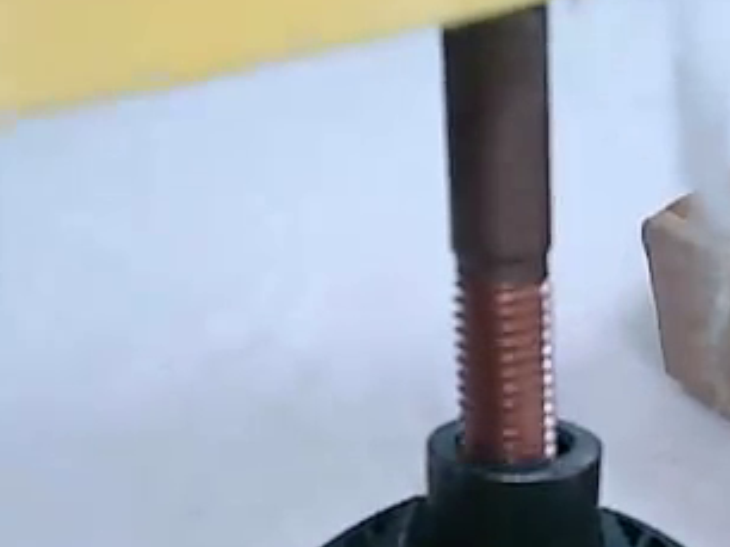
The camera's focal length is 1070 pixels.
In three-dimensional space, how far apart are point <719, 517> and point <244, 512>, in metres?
0.104
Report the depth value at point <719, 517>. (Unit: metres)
0.204
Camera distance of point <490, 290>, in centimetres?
10.6
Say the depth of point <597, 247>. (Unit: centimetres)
30.6
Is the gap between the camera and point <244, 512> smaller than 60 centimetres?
yep
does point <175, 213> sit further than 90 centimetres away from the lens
nope
